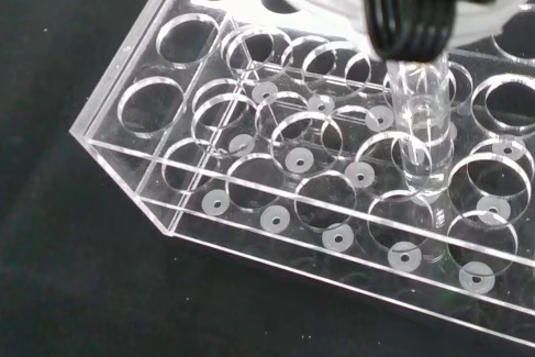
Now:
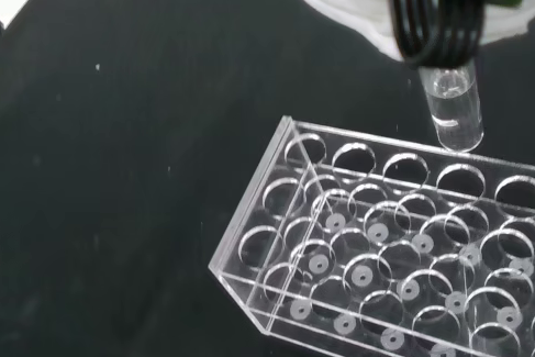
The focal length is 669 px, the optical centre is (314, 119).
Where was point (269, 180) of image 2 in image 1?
[168, 16]
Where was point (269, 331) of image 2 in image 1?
[173, 231]
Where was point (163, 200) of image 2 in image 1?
[36, 70]
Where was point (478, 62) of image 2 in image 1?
out of view
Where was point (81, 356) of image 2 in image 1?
out of view
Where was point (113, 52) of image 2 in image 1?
out of view
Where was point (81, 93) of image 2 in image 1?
out of view
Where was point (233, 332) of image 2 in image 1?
[125, 234]
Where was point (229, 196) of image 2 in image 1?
hidden
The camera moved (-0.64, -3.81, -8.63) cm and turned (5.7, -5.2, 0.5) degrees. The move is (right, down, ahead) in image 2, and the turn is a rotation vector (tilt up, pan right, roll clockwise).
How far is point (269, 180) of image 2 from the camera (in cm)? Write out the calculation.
Match in image 1: (168, 16)
Lens distortion: small
With the camera's turn undone = (168, 16) rotated by (-5.7, 5.2, -0.5) degrees = (231, 85)
Parallax in y = 85 - 180 = -95 px
Pixels from centre = 85 - 119 = -34 px
Depth = (focal length * move down - pixels from centre * move ahead) / parallax = (669 * (-3.81) - (-34) * (-8.63)) / (-95) = (-2548.89 - 293.42) / (-95) = -2842.31 / (-95) = 29.9 cm
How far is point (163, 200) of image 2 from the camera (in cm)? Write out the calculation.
Match in image 1: (36, 70)
Lens distortion: small
With the camera's turn undone = (36, 70) rotated by (-5.7, 5.2, -0.5) degrees = (105, 139)
Parallax in y = 139 - 200 = -61 px
Pixels from centre = 139 - 119 = 20 px
Depth = (focal length * move down - pixels from centre * move ahead) / parallax = (669 * (-3.81) - 20 * (-8.63)) / (-61) = (-2548.89 - (-172.6)) / (-61) = -2376.29 / (-61) = 39.0 cm
